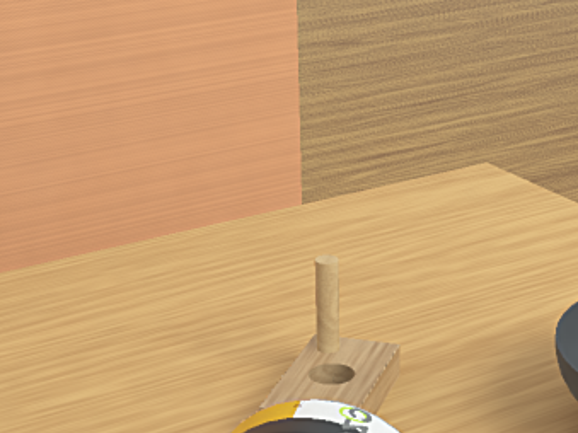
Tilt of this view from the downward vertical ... 69 deg
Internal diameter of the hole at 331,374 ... 2 centimeters
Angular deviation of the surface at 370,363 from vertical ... 90 deg
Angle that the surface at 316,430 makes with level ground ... 3 deg
